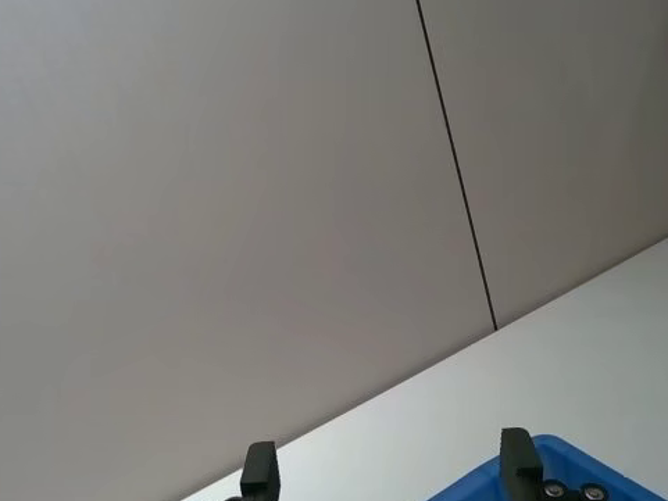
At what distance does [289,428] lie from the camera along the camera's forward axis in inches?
20.56

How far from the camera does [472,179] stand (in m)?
0.58

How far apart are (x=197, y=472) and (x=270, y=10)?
16.24 inches

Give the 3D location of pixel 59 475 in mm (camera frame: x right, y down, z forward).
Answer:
(-218, 179, 435)

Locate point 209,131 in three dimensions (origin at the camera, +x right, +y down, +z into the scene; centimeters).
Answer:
(-10.6, -10.1, 47.3)

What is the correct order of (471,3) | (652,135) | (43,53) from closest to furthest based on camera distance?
(43,53)
(471,3)
(652,135)

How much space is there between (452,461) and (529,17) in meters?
0.46

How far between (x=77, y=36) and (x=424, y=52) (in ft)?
1.02

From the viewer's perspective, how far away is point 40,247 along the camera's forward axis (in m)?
0.42

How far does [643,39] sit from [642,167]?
0.15 m

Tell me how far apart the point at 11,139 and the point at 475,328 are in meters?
0.47

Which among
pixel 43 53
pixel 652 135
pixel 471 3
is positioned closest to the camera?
pixel 43 53

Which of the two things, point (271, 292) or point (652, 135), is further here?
point (652, 135)

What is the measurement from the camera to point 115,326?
44.5cm

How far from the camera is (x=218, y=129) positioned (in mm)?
476

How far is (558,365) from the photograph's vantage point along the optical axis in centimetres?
52.0

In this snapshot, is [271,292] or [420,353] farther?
[420,353]

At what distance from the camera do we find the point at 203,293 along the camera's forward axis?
18.71 inches

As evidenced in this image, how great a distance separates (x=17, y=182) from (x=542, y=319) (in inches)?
20.72

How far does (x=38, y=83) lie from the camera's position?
0.42 metres

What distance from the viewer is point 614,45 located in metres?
0.62

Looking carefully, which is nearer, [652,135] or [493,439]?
[493,439]

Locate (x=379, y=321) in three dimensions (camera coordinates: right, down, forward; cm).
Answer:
(4.7, 7.2, 55.6)
